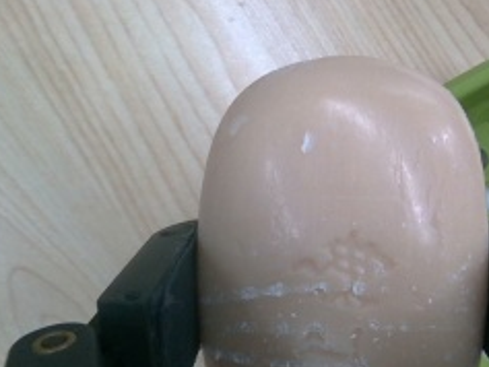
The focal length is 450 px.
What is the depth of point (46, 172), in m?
0.173
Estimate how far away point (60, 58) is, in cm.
17.4
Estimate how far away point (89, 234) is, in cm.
17.4
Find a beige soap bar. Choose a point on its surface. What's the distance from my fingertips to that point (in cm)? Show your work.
Where the fingertips would meet: pixel (345, 273), depth ≈ 11.2 cm
Beige soap bar: pixel (343, 213), depth ≈ 7.5 cm
Forward = object depth - fingertip depth = 7.5 - 11.2 = -3.7 cm
Right of the fingertips ≈ -0.3 cm
Down from the fingertips ≈ -1.3 cm
Straight-line distance = sqrt(forward^2 + right^2 + down^2) = sqrt((-3.7)^2 + (-0.3)^2 + (-1.3)^2) = 3.9 cm
